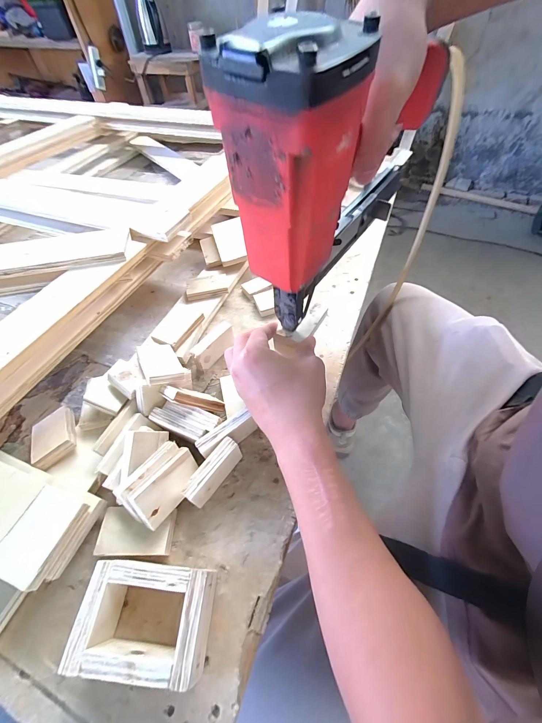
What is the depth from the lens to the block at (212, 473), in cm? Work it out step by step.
Edges: (236, 442), (189, 501)
True size parallel to the image plane ≈ 8.3 cm
Size in the image = √((236 - 189)² + (501 - 442)²) = 75 px
Focal length ≈ 290 px
Depth = focal length × true size / size in the image = 290 × 8.3 / 75 = 32.1 cm
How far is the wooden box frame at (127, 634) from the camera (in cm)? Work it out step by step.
Edges: (76, 614), (209, 633)
True size parallel to the image plane ≈ 11.2 cm
Size in the image = √((209 - 76)² + (633 - 614)²) = 134 px
Depth = focal length × true size / size in the image = 290 × 11.2 / 134 = 24.2 cm
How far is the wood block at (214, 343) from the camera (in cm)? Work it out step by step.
Edges: (195, 363), (231, 326)
True size parallel to the image plane ≈ 7.6 cm
Size in the image = √((231 - 195)² + (363 - 326)²) = 52 px
Depth = focal length × true size / size in the image = 290 × 7.6 / 52 = 42.4 cm
